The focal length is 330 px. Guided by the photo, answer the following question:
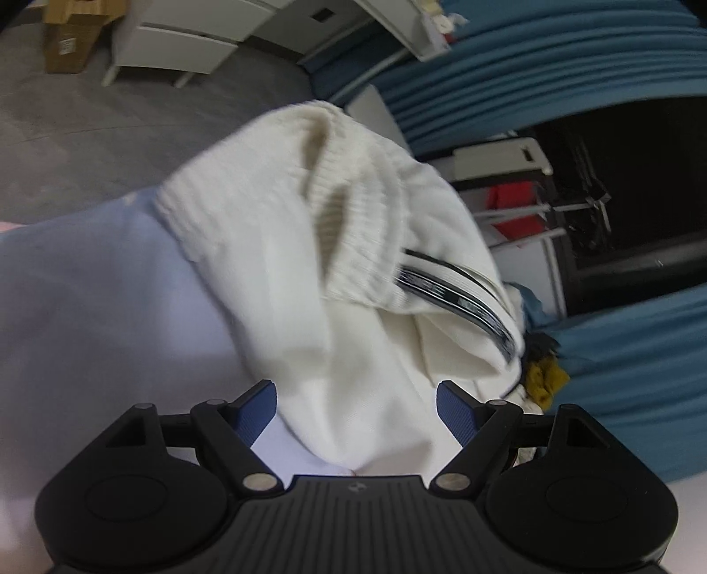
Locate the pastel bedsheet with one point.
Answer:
(97,326)

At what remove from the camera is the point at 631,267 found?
1.416 meters

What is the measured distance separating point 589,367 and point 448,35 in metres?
1.913

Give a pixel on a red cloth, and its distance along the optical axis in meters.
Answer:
(511, 202), 1.288 meters

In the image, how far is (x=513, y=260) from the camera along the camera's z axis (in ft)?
5.172

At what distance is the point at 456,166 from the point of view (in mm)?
1190

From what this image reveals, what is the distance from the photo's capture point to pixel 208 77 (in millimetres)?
995

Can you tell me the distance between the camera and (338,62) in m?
1.482

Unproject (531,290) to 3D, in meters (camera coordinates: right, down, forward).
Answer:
(0.894, -0.096, 1.575)

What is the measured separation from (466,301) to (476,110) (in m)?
1.565

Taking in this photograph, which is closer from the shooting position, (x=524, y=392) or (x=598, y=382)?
(x=524, y=392)

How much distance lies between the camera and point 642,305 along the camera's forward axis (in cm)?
119.4

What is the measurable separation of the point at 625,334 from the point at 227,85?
2.213 meters

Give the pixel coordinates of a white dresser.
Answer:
(199,39)

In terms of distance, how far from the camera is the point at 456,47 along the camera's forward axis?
49.11 inches

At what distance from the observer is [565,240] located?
151.1 cm

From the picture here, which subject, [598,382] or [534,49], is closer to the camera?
[534,49]

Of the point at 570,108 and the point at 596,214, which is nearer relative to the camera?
the point at 570,108

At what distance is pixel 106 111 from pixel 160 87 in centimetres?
25.5

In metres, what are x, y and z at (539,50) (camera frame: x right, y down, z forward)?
(0.898, -1.293, 1.096)

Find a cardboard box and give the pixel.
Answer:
(71, 35)
